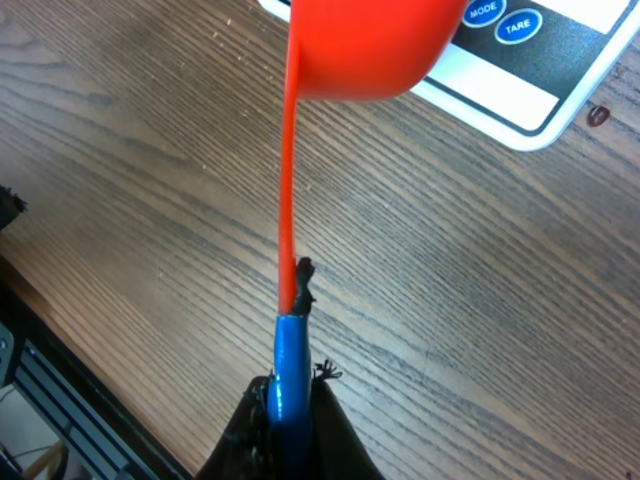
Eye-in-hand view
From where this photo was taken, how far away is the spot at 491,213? I'd say 0.201 m.
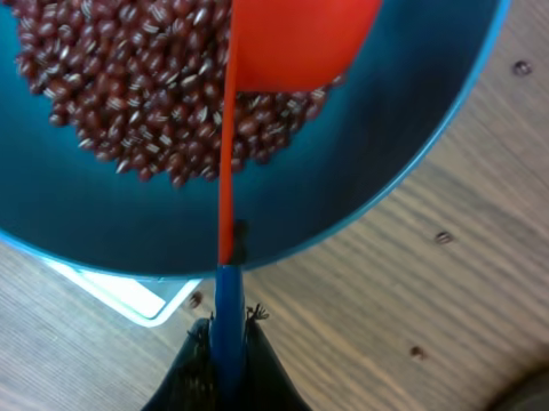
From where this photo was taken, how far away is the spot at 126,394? I'd say 0.230 m.
